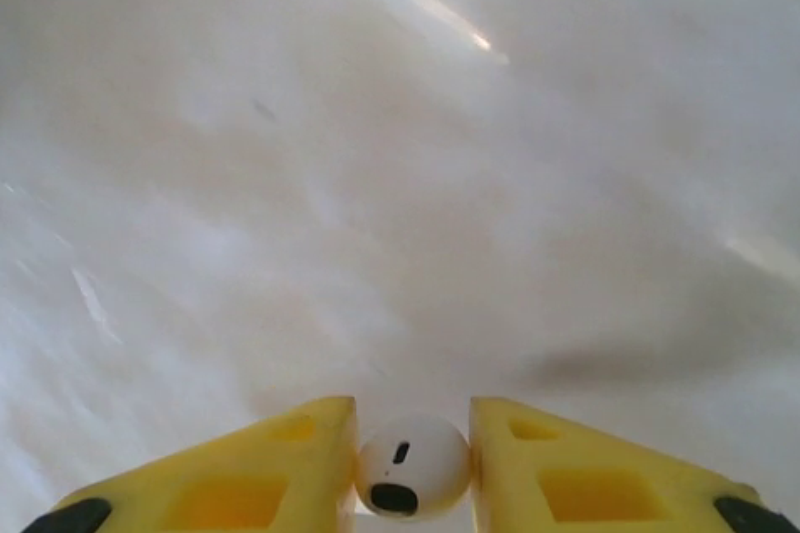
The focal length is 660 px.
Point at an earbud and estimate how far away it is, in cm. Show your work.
Location: (415, 459)
Opposite edges: (413, 416), (413, 518)
Size in pixels = 518 - 416 = 102 px
Actual size ≈ 1.3 cm
Depth = focal length × actual size / size in pixels = 660 × 1.3 / 102 = 8.4 cm
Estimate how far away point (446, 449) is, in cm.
8.9
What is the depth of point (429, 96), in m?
0.11
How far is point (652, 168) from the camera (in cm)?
9.9
